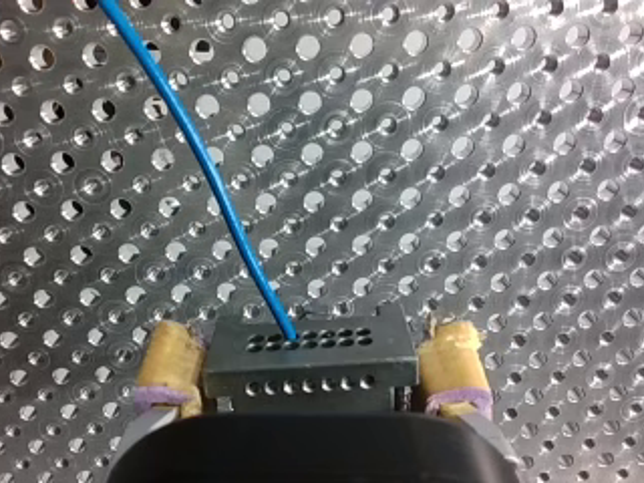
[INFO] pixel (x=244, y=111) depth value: 249 millimetres.
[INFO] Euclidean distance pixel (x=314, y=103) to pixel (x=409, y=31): 46 millimetres.
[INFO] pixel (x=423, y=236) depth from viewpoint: 274 millimetres.
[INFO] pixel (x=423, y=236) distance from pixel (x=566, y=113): 77 millimetres.
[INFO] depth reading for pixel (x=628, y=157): 266 millimetres.
